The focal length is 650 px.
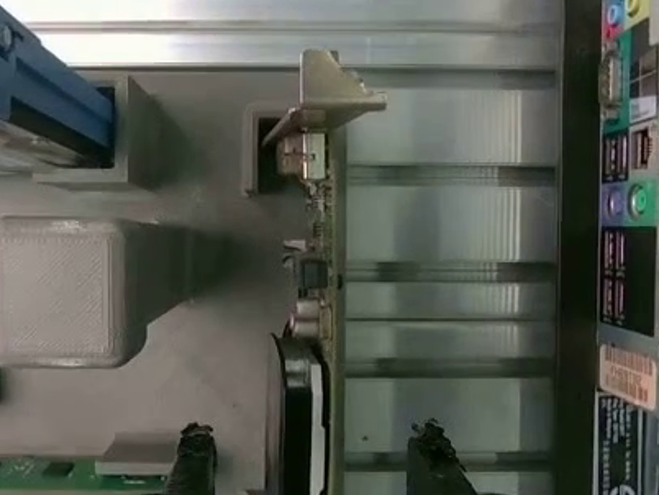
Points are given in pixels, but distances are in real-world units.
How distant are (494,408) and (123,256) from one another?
0.198 metres

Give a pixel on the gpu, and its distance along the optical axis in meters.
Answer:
(307, 345), 0.194 meters

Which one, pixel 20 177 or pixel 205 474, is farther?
pixel 20 177

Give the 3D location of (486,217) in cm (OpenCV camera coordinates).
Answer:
(6.4, -1.2, 27.1)

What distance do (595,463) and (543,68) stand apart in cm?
16.0

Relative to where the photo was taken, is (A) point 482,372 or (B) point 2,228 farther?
(A) point 482,372

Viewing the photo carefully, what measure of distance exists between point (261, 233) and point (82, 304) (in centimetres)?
14.5

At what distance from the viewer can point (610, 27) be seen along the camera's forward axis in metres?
0.248

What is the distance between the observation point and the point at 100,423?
25.6 cm

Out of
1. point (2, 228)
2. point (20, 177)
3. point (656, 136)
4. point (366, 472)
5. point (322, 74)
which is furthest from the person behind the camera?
point (366, 472)

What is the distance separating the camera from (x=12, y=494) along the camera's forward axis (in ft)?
0.744

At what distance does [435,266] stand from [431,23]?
3.91 inches

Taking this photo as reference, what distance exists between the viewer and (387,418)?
0.271m

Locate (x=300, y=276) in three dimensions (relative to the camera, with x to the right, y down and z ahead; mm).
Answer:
(-9, 9, 193)

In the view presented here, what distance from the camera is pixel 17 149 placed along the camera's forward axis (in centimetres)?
18.0

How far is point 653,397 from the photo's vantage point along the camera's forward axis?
219 millimetres

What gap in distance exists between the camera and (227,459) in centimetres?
26.0

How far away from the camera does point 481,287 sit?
272 millimetres
